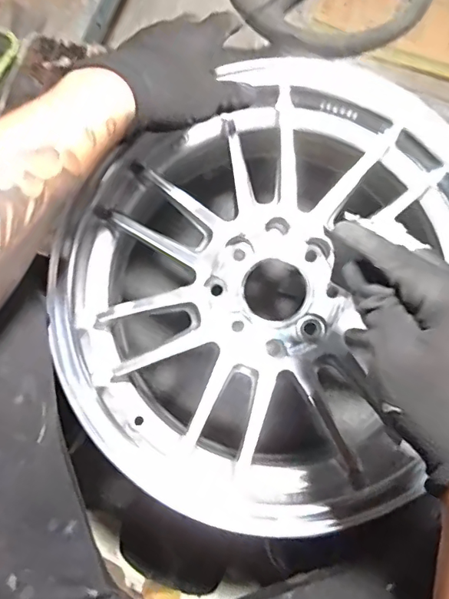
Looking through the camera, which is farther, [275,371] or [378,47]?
[378,47]

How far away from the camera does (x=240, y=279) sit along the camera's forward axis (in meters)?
0.457

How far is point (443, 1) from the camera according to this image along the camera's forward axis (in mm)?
889

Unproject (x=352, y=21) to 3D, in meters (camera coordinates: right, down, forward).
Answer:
(0.236, -0.513, 0.863)

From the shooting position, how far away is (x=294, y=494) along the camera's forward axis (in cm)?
42.8

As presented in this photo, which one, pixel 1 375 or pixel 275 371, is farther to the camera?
pixel 275 371

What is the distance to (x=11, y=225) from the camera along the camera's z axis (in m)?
0.256

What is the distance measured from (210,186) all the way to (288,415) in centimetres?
30.6

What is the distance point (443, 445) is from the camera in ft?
0.736

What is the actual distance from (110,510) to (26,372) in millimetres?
507

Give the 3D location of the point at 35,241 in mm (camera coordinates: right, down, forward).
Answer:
(-113, -35, 281)

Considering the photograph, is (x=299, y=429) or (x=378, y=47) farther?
(x=378, y=47)

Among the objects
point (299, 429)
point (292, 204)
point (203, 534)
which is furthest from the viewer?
point (203, 534)

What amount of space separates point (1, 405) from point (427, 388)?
0.849ft

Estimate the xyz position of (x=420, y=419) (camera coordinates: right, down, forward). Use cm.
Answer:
(9.4, 5.7, 23.2)

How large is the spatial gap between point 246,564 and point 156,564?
0.468 feet

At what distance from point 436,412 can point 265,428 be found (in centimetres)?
37.2

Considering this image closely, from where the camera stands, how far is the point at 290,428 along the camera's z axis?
0.569m

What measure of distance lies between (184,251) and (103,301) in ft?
0.322

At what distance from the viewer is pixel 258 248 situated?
458 mm

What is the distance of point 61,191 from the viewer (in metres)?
0.287

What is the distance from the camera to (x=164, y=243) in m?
0.441

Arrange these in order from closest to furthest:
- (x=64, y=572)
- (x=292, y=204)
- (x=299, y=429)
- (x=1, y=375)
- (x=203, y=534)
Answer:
(x=1, y=375) → (x=64, y=572) → (x=292, y=204) → (x=299, y=429) → (x=203, y=534)
